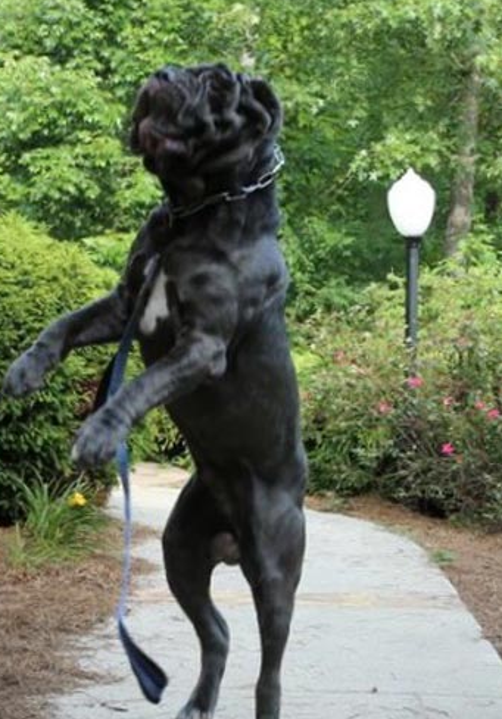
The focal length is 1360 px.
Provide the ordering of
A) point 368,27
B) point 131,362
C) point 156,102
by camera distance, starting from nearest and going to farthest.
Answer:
point 156,102, point 131,362, point 368,27

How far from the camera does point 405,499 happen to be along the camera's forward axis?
9.80m

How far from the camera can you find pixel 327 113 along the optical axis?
799 inches

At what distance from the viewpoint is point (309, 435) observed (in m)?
10.7

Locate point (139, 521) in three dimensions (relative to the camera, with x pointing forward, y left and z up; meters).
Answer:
(8.41, 0.69, -1.00)

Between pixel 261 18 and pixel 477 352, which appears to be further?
pixel 261 18

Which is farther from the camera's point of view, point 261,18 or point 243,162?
point 261,18

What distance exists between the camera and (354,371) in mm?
10534

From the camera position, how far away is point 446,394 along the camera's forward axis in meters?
9.69

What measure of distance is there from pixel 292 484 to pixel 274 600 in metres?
0.31

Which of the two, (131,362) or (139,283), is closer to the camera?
(139,283)

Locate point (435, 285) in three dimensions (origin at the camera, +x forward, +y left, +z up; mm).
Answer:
(12043, -1627, 651)

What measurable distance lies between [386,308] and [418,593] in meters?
5.51

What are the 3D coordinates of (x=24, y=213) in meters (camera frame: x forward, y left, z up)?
(18.71, 3.13, 2.01)

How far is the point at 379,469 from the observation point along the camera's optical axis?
10.2 m

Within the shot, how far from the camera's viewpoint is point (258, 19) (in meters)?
18.3

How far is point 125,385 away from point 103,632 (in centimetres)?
276

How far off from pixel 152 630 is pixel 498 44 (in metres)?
12.5

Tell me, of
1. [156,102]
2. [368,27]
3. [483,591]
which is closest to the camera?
[156,102]

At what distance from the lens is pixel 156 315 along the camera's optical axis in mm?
3353

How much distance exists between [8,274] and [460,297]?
4.99 m

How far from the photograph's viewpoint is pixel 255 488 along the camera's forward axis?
11.7 ft

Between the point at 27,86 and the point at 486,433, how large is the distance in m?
10.6
